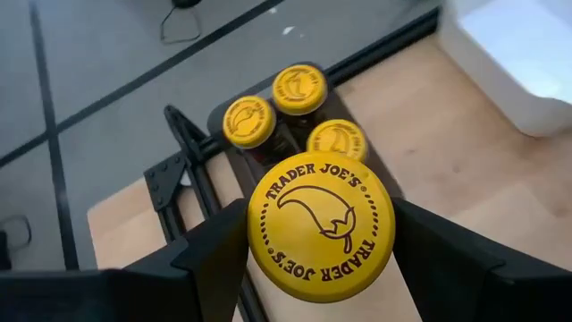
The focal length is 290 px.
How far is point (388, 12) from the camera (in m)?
1.395
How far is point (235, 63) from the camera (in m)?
1.502
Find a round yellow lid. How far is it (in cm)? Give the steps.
Position in the image: (248, 120)
Edge pixels: (229, 140), (267, 102)
Apparent size = sqrt((267 - 229)**2 + (140 - 102)**2) = 54 px
Real size ~ 4.9 cm
Distance from the camera = focal length * real size / apparent size = 290 * 4.9 / 54 = 26.3 cm
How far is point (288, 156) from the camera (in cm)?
30.5
